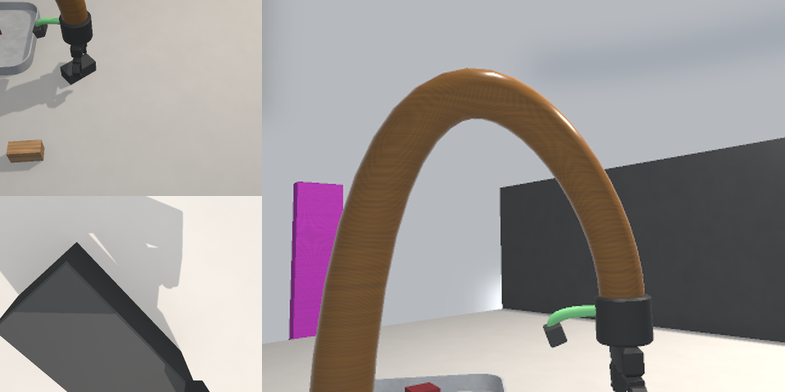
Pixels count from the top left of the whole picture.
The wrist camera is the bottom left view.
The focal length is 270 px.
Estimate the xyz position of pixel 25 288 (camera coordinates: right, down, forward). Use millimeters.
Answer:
(-56, -3, 142)

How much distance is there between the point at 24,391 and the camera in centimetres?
16.7

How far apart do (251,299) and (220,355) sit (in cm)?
3.7

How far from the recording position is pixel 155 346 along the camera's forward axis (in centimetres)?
12.3

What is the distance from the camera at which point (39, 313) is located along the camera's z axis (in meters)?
0.11

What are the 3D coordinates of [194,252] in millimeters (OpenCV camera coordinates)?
(32, -21, 141)

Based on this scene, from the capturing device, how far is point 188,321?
15.6cm

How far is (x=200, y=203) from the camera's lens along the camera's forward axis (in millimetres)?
132

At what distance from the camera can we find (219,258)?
0.14 m

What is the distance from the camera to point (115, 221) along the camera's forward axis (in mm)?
132

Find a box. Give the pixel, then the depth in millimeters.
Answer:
[97, 343], 115 millimeters

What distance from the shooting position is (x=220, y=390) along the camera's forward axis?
17.6 centimetres
